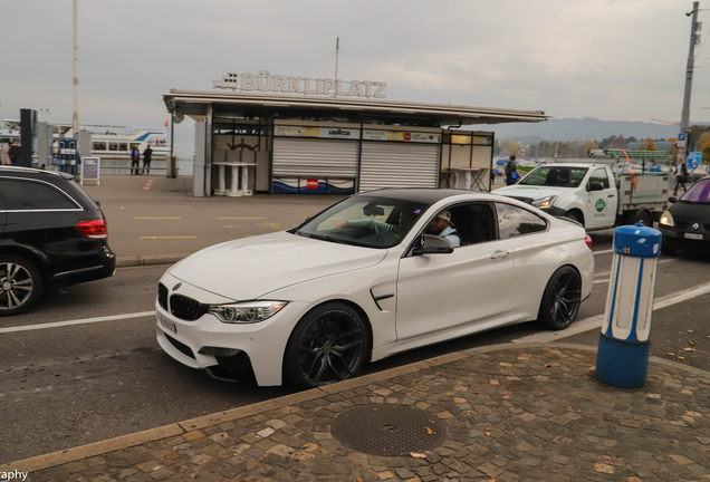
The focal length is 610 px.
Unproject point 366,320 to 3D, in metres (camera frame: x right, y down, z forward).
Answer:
(0.09, 0.62, 4.79)

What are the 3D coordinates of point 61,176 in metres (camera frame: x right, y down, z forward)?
(-3.44, -0.75, 7.18)

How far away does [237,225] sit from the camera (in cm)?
1473

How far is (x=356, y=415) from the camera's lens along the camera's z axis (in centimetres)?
392

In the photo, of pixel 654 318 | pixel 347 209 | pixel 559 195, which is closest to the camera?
pixel 347 209

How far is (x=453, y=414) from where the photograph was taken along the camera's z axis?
3996 millimetres

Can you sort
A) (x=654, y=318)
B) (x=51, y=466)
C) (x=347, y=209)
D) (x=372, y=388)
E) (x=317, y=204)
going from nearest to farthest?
(x=51, y=466) → (x=372, y=388) → (x=347, y=209) → (x=654, y=318) → (x=317, y=204)

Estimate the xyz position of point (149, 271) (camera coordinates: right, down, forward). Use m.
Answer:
(-3.23, 0.48, 9.59)

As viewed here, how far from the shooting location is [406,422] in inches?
152

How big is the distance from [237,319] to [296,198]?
65.4ft

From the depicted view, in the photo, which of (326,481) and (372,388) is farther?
(372,388)

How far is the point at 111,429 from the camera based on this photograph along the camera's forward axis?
3.98 metres

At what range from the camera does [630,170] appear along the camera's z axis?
1540 cm

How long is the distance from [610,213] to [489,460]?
1208 centimetres

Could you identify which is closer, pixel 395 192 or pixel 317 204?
pixel 395 192

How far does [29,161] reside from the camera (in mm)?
20703

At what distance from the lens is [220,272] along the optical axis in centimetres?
470

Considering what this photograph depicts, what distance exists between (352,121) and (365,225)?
21.6m

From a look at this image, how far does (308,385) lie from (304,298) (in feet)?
2.14

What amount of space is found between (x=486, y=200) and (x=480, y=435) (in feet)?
9.64

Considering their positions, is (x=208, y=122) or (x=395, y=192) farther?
(x=208, y=122)

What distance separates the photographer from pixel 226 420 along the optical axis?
12.3 feet

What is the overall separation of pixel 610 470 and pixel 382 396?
1522 mm
